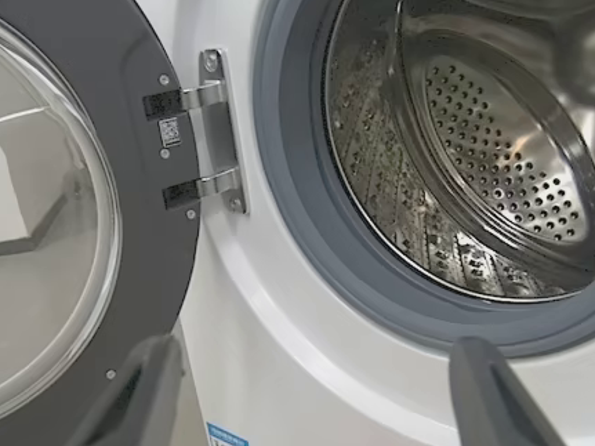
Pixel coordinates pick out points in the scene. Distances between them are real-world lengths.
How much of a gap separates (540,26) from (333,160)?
30.8cm

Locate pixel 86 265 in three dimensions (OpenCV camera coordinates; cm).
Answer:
(-16.2, 3.4, 52.1)

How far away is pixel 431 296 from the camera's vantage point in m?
0.556

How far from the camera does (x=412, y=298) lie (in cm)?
55.2

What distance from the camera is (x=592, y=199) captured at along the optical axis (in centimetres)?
76.4

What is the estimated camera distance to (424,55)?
868mm

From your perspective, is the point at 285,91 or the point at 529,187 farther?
the point at 529,187

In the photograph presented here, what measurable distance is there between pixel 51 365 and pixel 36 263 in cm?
8.3

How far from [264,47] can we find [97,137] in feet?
0.471

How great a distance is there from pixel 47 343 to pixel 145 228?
0.385ft

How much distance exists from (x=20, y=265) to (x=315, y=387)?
270mm

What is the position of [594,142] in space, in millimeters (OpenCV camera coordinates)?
(326, -87, 763)

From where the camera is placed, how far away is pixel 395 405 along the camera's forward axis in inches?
22.30

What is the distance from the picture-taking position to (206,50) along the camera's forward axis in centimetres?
57.5

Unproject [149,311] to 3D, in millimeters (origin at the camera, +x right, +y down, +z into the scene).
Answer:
(-123, 74, 561)

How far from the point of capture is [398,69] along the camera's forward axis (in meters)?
0.885

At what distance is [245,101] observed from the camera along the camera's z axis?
22.45 inches

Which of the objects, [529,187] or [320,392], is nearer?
[320,392]

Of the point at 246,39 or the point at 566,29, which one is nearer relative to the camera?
the point at 246,39

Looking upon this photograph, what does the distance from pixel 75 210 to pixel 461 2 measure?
1.728 ft

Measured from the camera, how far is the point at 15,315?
1.635 ft
